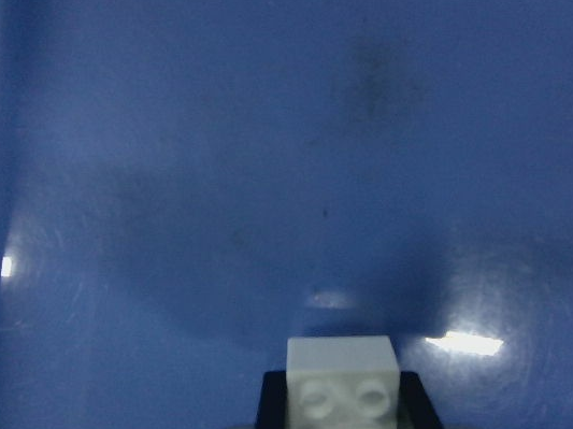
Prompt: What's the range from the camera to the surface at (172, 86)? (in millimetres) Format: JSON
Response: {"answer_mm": 149}

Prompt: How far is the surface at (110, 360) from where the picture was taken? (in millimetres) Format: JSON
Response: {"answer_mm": 168}

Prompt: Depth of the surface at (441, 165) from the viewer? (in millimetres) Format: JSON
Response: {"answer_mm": 148}

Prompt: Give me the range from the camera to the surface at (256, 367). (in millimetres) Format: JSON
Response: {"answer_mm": 165}

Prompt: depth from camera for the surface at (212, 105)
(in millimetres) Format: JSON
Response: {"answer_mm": 150}

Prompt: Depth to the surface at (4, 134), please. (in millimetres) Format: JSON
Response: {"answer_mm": 155}

